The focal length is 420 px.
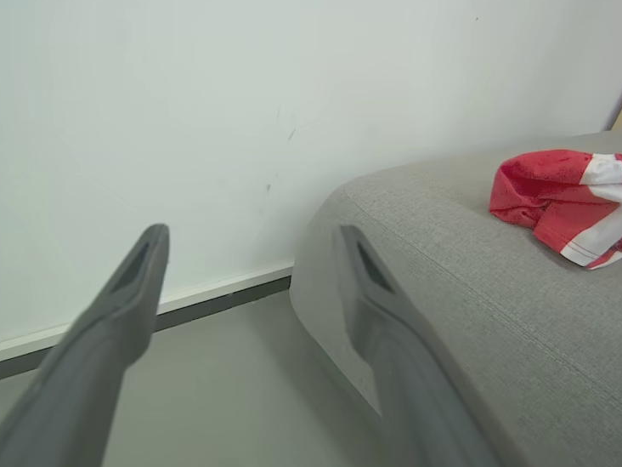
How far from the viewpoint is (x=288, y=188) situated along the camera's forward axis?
721 mm

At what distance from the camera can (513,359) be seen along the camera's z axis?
1.419 feet

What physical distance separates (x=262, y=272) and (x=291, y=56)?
398 mm

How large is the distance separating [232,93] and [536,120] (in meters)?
0.902

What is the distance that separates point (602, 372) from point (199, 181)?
0.495 m

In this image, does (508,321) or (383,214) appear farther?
(383,214)

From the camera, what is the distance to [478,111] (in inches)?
37.28

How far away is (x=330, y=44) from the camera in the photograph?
0.607 m

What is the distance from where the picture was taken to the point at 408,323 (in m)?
0.088

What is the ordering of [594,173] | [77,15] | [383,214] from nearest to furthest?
[77,15], [594,173], [383,214]

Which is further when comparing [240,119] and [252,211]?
[252,211]

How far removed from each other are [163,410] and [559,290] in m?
0.522

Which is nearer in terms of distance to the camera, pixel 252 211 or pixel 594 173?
pixel 594 173

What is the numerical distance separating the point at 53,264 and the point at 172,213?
0.176 m

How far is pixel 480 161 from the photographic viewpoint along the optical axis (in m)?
0.702

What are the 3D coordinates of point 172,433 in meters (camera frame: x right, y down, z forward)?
(-0.192, 0.280, 0.580)

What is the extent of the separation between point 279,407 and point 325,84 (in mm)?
502

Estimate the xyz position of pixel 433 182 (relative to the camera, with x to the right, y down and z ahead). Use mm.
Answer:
(168, -71, 602)

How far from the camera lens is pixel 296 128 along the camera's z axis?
65.6 centimetres

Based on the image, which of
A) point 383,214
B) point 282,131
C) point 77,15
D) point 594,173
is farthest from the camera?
point 282,131

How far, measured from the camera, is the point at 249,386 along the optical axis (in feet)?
2.194

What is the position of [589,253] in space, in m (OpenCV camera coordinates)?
(0.279, 0.018, 0.463)

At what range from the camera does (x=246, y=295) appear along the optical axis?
0.798 metres
